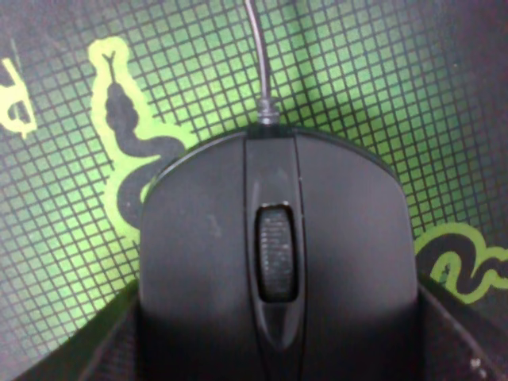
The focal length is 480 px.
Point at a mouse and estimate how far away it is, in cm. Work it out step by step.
Pixel: (279, 262)
Edges: (140, 253), (413, 253)
Size in the image = 413 − 140 = 273 px
Actual size ≈ 6.0 cm
Depth = focal length × actual size / size in the image = 480 × 6.0 / 273 = 10.5 cm
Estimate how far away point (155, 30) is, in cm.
12.4
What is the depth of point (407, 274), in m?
0.105
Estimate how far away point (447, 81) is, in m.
0.135
